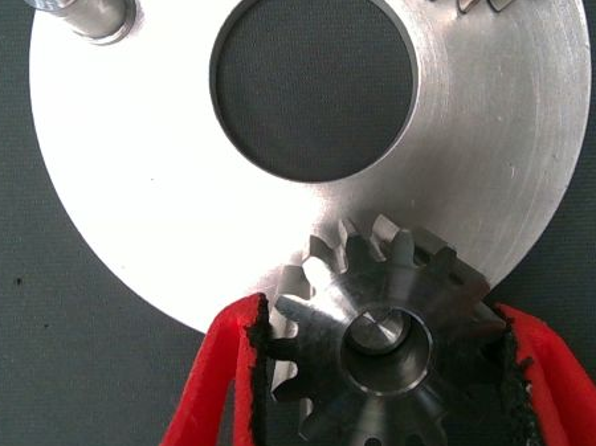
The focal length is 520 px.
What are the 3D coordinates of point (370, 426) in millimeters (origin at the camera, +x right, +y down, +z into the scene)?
(12, 35, 88)

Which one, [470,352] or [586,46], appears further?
[586,46]

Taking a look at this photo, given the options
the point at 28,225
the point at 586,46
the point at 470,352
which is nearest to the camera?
the point at 470,352

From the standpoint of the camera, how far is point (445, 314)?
0.282ft

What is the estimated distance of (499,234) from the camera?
12.0 centimetres

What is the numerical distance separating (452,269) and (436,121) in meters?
0.04

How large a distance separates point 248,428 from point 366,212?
0.06m

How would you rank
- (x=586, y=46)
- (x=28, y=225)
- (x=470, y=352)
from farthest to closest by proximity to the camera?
(x=28, y=225) > (x=586, y=46) > (x=470, y=352)

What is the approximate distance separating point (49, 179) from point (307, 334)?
83 mm

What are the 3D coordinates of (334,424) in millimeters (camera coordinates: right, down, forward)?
(6, 34, 90)

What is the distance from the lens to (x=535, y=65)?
0.11 meters

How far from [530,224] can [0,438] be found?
14.5 centimetres

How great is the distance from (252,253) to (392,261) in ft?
0.15

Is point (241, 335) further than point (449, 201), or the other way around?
point (449, 201)

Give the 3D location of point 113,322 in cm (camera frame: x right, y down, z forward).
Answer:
(-4.7, 2.5, 13.6)

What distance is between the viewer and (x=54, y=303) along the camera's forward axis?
0.14 meters

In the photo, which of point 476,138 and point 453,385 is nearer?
point 453,385

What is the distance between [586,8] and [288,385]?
11.5 centimetres

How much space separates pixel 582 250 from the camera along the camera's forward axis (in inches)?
5.10

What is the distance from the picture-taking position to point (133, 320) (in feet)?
0.45

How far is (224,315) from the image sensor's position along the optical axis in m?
0.09

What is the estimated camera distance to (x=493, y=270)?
12.2 centimetres

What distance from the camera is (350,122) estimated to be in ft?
0.41
